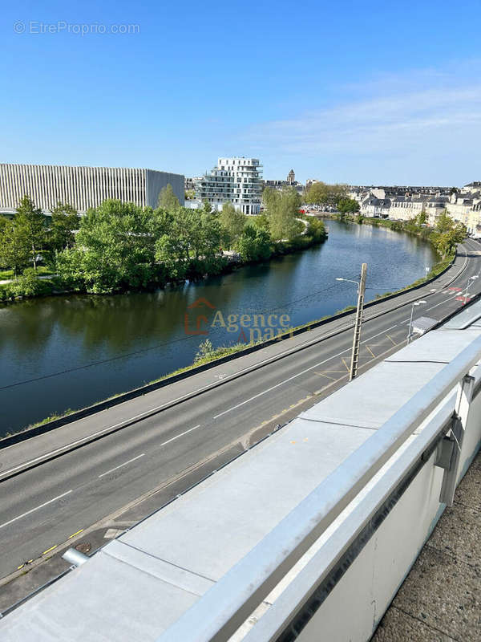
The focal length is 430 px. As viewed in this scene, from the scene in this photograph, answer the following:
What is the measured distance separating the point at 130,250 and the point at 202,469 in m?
36.9

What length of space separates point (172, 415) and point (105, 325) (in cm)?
1947

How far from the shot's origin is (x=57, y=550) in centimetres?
1200

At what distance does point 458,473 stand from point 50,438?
1705 cm

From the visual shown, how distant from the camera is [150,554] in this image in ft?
11.3

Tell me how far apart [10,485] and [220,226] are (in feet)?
155

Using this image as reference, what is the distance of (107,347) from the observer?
31.4 meters

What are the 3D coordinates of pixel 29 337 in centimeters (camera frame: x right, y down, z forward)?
(-1608, 125, 3291)

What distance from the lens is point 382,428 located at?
81.4 inches

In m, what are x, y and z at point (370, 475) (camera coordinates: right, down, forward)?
(0.53, 0.63, 1.76)

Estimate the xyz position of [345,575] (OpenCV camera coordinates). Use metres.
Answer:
(0.49, 1.20, 2.03)

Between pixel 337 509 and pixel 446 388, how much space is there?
1.26 m

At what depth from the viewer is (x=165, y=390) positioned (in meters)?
21.6

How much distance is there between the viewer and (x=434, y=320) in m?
30.4

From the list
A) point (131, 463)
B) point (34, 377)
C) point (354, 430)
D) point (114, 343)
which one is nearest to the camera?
point (354, 430)

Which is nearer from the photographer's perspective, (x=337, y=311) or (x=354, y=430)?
(x=354, y=430)

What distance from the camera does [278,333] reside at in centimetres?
3528

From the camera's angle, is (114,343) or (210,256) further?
(210,256)

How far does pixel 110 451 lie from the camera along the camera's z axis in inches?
651

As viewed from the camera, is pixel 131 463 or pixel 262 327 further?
pixel 262 327

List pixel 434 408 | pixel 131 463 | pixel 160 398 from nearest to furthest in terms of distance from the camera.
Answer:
pixel 434 408 → pixel 131 463 → pixel 160 398

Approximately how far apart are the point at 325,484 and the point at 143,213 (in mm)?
53125

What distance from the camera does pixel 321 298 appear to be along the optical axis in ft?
158
